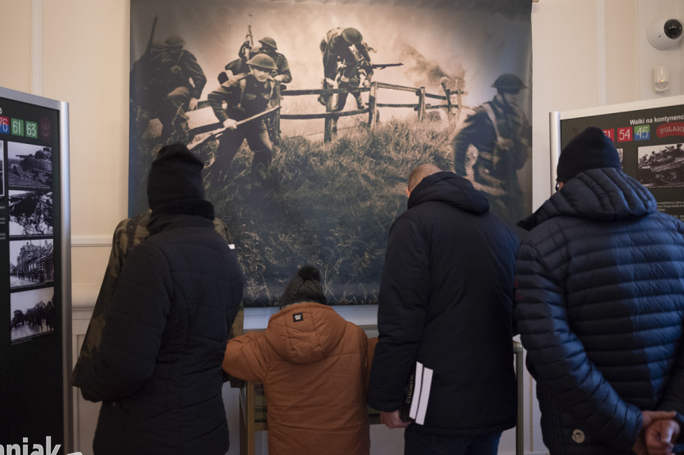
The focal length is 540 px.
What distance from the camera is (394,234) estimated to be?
1840 mm

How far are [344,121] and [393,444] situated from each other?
175 cm

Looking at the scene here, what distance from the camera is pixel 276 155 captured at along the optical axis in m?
2.76

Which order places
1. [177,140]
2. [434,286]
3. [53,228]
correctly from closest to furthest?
[434,286]
[53,228]
[177,140]

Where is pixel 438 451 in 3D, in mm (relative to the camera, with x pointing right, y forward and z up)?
(306, 1756, -713)

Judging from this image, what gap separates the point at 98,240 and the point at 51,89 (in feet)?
2.58

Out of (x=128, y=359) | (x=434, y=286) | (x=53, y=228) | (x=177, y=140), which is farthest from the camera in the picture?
(x=177, y=140)

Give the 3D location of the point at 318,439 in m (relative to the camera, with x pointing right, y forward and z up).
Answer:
(-0.09, 1.97, -0.76)

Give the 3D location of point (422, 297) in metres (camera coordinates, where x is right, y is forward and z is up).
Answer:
(0.26, 1.74, -0.22)

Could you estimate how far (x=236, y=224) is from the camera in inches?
107

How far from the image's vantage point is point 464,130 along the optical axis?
2.94 metres

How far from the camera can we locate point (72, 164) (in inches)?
105

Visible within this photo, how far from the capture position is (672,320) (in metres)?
1.49

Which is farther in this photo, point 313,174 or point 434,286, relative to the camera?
point 313,174

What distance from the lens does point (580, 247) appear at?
145cm

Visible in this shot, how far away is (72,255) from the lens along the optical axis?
2.65 m

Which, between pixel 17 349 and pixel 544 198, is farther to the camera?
pixel 544 198

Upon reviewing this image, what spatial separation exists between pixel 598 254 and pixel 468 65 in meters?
1.78

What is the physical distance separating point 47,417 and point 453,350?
1.61 m

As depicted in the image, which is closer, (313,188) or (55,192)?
(55,192)

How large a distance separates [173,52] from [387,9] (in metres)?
1.14

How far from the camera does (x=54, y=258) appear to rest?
2160mm

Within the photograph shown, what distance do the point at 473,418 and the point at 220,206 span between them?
1.58 metres
